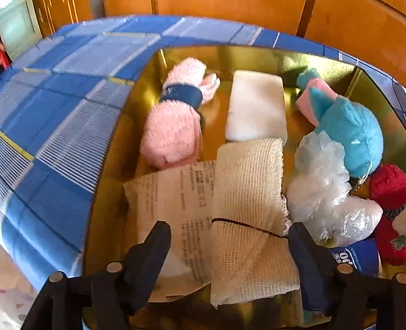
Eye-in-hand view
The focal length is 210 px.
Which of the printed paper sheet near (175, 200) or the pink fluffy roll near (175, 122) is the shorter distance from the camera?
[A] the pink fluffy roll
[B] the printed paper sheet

B

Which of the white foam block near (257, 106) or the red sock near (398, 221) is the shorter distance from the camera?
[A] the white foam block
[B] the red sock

B

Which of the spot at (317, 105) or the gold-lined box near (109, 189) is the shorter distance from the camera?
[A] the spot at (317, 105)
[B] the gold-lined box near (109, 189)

B

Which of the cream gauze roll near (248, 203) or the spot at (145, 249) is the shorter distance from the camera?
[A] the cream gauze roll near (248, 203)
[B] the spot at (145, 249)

B

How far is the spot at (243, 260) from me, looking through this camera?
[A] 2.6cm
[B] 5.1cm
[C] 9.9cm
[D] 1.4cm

C

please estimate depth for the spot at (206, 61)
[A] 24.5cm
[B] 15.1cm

A

